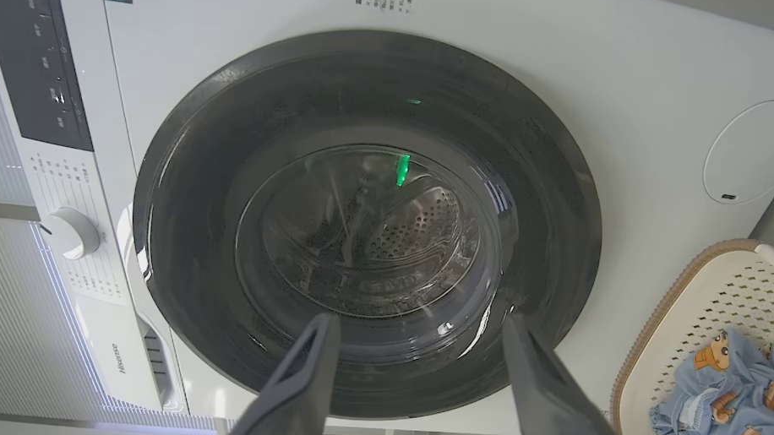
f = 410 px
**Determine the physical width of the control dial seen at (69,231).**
About 4.8 cm.

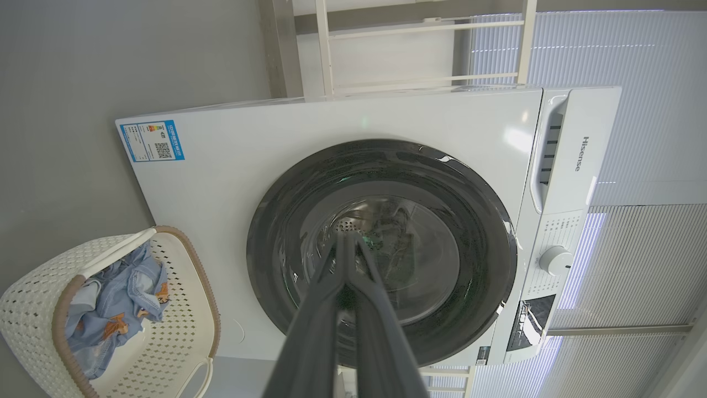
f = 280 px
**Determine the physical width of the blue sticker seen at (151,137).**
About 6.4 cm.

